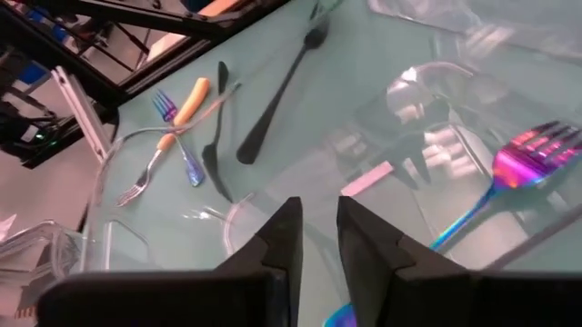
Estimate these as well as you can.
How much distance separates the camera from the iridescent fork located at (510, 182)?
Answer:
15.8 centimetres.
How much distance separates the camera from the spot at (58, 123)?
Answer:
58.8 centimetres.
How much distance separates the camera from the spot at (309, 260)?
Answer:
20.9 centimetres.
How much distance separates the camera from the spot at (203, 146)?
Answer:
34.5 centimetres.
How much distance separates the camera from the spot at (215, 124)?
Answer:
35.4 centimetres.
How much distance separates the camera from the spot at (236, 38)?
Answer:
44.5 centimetres.
